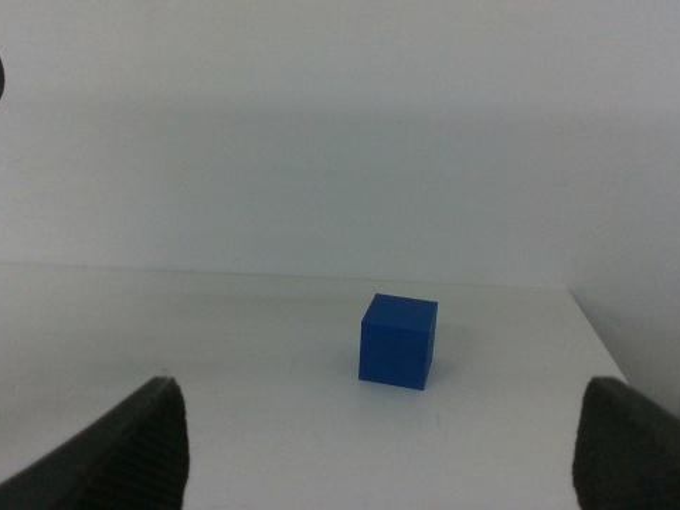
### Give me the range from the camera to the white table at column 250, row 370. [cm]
about 49.4 centimetres

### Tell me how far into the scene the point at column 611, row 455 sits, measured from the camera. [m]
about 0.104 metres

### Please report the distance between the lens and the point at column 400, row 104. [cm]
about 59.2 centimetres

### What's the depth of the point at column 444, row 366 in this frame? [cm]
about 50.9 centimetres

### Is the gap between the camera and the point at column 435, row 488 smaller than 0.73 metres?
yes

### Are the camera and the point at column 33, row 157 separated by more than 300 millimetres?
yes

